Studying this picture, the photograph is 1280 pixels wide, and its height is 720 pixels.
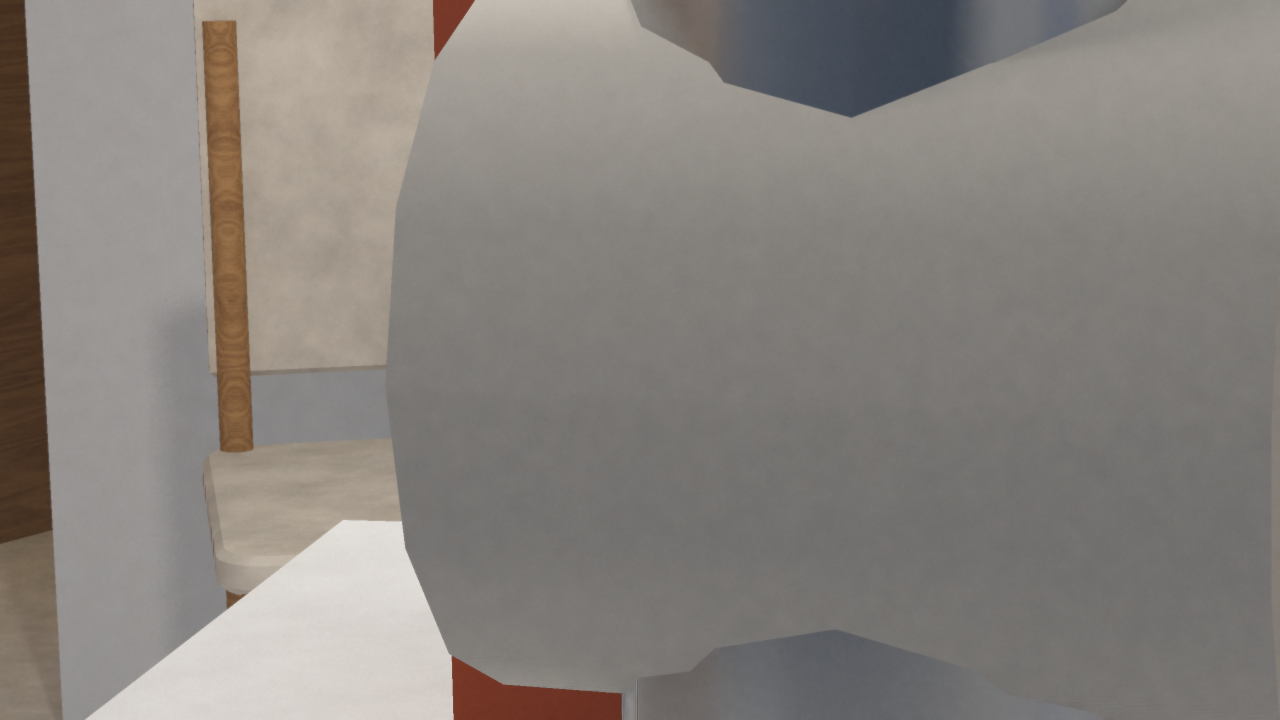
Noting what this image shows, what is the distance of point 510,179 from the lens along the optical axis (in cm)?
30.1

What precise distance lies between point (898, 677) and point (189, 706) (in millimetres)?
386

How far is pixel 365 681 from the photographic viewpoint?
0.68 meters

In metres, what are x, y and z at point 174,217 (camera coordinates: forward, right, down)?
(2.964, -0.492, -0.151)

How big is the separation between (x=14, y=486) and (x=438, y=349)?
12.683 feet

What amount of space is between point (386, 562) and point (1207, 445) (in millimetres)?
539

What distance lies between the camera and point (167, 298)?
9.778ft

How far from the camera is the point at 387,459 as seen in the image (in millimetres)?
2315

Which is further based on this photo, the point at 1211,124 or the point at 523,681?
the point at 523,681

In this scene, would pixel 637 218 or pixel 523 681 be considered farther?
pixel 523 681

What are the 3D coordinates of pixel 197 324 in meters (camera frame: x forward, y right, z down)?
(2.979, -0.470, -0.038)

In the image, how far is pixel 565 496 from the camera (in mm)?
300

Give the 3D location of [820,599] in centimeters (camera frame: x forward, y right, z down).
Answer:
(29.8, 1.9, 2.5)

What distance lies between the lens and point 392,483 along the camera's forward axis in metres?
2.22

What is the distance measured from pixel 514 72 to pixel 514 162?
12mm

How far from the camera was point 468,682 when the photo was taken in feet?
2.01

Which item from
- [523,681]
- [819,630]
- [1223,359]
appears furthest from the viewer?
[523,681]

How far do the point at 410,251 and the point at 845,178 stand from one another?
0.05 m

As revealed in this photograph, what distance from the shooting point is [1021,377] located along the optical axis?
281mm

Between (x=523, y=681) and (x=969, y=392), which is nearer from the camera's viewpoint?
(x=969, y=392)

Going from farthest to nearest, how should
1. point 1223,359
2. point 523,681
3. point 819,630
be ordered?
point 523,681, point 819,630, point 1223,359

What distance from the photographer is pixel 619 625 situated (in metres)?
0.31
